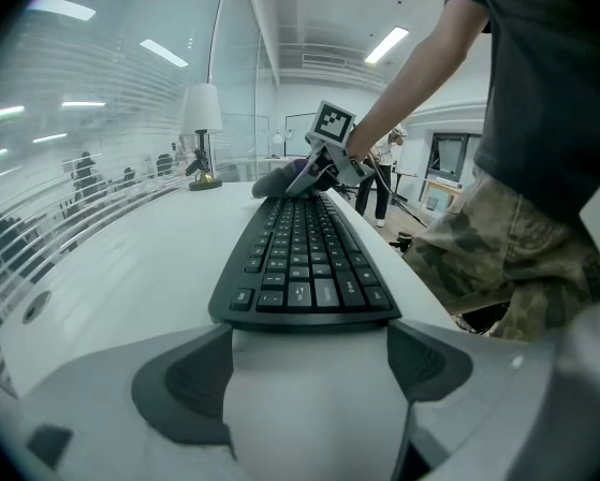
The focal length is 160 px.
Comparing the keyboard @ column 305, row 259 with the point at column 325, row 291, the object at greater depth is the keyboard @ column 305, row 259.
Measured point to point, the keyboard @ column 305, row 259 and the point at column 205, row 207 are 32.5 centimeters apart.
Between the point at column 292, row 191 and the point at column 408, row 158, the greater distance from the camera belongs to the point at column 408, row 158.
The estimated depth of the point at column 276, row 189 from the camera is 32.3 centimeters.
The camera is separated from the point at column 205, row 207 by 35.7 centimeters.
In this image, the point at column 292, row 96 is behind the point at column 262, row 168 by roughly 68.5 centimeters.
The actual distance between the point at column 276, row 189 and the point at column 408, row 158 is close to 418.8 centimeters.
